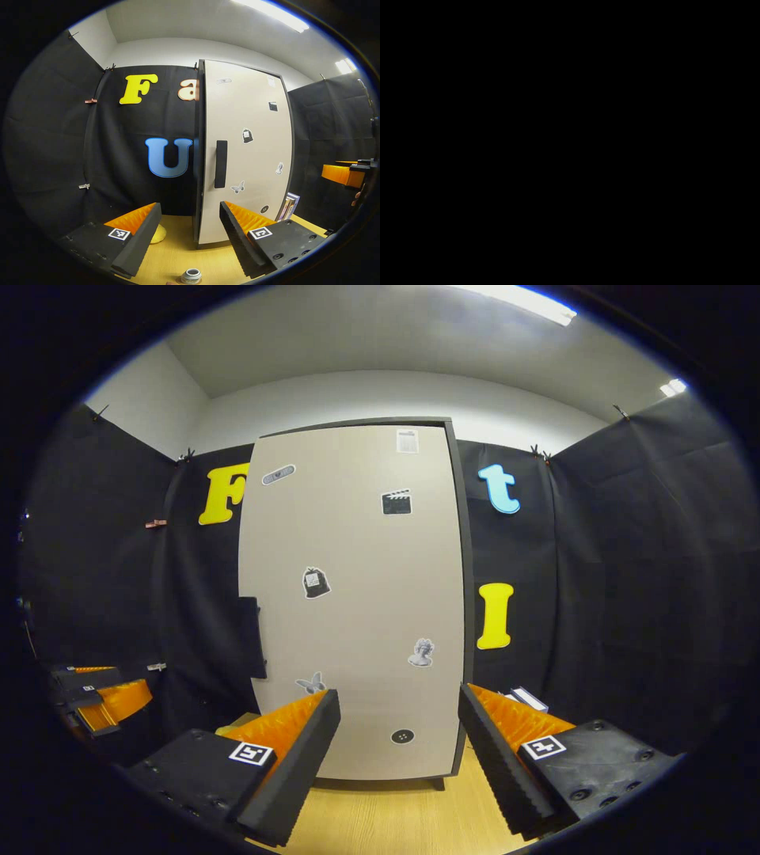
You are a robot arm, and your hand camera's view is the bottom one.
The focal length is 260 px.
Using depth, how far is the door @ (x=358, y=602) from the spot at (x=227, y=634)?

In the real scene, the door @ (x=358, y=602) and the spot at (x=227, y=634) are separated by 77.4 cm, point to point.

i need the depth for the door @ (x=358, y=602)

In camera coordinates, the door @ (x=358, y=602) has a depth of 38.8 cm.

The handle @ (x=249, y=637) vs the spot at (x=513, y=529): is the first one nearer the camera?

yes

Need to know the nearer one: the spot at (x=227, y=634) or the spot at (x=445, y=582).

Measured from the camera, the closer of the spot at (x=227, y=634) and the spot at (x=445, y=582) is the spot at (x=445, y=582).

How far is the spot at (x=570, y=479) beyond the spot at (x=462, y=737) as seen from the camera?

Measured from the camera, the spot at (x=570, y=479) sits behind the spot at (x=462, y=737) by 46.4 cm.

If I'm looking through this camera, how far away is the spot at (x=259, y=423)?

The distance from the camera to the spot at (x=259, y=423) is 98.6 cm.

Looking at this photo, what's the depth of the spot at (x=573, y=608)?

From the lens, the spot at (x=573, y=608) is about 79.8 cm away.

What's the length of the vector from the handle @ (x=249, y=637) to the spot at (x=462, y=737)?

distance from the handle @ (x=249, y=637) to the spot at (x=462, y=737) is roughly 44.0 cm

